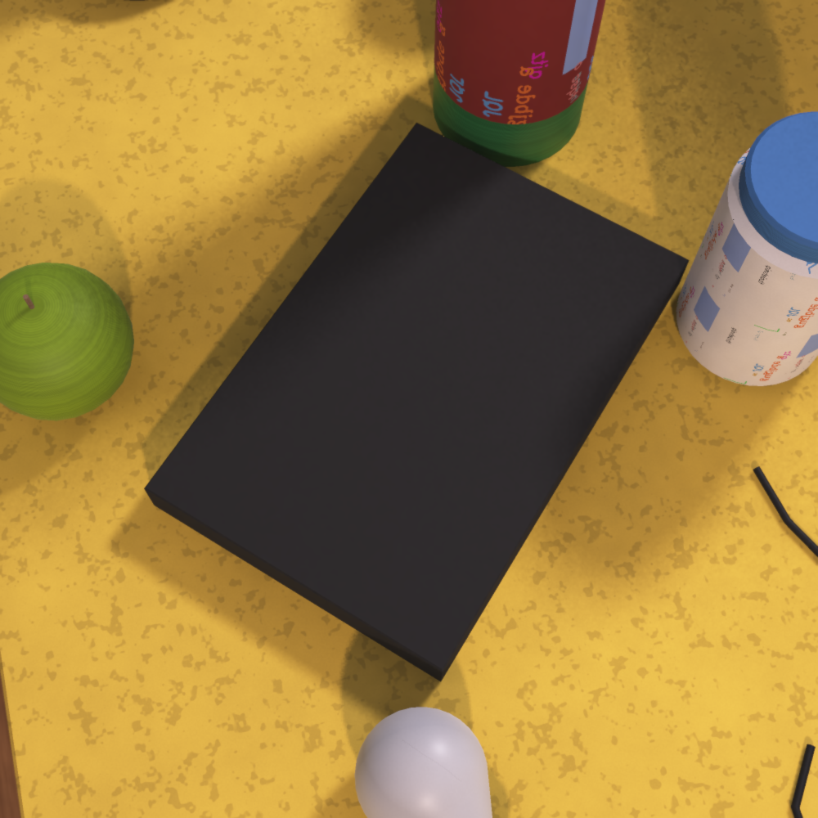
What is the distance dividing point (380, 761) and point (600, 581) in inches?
5.94

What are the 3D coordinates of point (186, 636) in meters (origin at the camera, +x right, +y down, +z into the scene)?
(-0.108, 0.111, 0.580)

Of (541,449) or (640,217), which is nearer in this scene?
(541,449)

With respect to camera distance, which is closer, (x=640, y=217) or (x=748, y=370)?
(x=748, y=370)

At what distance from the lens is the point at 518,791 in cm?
55.1

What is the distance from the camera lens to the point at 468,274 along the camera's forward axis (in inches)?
24.76

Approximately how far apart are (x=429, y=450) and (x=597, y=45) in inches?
11.61

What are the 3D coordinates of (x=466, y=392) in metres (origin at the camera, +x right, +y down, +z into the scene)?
(0.029, -0.008, 0.602)

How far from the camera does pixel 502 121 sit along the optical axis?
25.59 inches

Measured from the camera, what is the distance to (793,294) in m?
0.539

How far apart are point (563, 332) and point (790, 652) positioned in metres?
0.193

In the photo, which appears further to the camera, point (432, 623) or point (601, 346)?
point (601, 346)

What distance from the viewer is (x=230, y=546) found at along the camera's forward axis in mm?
581

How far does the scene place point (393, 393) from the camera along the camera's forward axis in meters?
0.602

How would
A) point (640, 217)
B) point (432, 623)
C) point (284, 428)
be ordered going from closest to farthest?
1. point (432, 623)
2. point (284, 428)
3. point (640, 217)

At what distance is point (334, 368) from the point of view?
0.607 m

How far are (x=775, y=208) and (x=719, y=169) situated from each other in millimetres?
182

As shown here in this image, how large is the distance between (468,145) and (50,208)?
240mm

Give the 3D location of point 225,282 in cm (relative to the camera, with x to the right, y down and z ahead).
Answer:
(-10.1, -7.0, 65.8)

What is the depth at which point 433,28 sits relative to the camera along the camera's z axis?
72.8 centimetres

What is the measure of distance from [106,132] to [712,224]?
35.5cm

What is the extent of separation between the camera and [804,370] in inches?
25.06

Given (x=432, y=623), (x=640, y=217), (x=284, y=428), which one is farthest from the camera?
(x=640, y=217)
